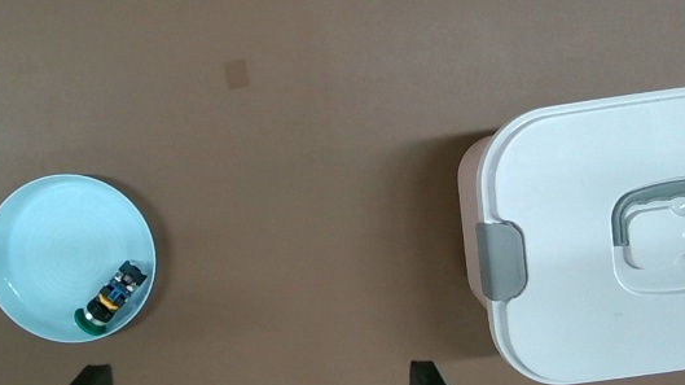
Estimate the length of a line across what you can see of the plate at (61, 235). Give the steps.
Real span ≈ 18.2 cm
Opposite edges: (69, 175), (69, 341)
Span in pixels = 341 − 175 = 166 px
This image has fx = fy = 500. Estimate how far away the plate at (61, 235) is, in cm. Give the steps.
Depth = focal length × real span ÷ span in pixels = 500 × 18.2 ÷ 166 = 54.8 cm
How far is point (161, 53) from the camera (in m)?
0.544
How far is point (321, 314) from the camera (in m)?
0.570
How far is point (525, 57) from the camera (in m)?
0.553
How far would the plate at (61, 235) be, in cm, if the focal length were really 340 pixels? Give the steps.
Depth = focal length × real span ÷ span in pixels = 340 × 18.2 ÷ 166 = 37.3 cm
